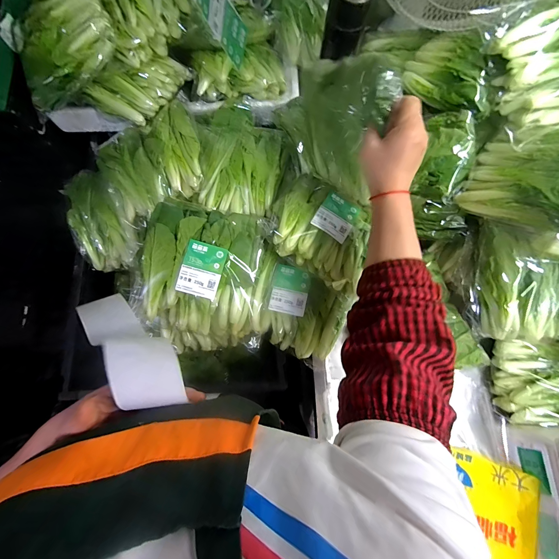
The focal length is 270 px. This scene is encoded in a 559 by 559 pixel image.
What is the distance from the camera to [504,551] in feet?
1.309

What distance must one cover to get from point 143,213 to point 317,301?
0.356 metres

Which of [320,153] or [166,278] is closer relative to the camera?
[166,278]

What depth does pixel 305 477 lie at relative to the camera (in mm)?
185

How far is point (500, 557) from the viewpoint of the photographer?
1.311ft

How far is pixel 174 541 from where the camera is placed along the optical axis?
172 mm

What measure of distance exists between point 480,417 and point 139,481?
0.519 metres

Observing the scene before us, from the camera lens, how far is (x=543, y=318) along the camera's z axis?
1.358 feet

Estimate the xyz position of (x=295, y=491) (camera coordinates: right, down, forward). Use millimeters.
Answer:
(11, 142, 181)

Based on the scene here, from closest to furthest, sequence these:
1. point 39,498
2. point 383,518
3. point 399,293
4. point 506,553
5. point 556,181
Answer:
point 383,518 < point 39,498 < point 399,293 < point 556,181 < point 506,553

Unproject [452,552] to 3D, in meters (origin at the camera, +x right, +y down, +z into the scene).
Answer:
(0.094, 0.148, 0.146)

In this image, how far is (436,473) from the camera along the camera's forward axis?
184mm

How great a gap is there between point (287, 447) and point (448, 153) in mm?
470

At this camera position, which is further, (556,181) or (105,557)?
(556,181)

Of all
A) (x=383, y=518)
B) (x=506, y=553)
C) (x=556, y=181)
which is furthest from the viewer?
(x=506, y=553)

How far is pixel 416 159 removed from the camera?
333 millimetres

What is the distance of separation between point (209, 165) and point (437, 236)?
42.2 centimetres

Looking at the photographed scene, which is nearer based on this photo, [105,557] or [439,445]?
[105,557]

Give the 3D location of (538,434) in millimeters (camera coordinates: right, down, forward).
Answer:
(402, 241, 418)

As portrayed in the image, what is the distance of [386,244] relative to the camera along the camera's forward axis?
0.328 m

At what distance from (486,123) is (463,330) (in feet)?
1.134

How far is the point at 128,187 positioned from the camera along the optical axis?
1.603ft

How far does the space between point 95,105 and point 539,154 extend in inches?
28.98
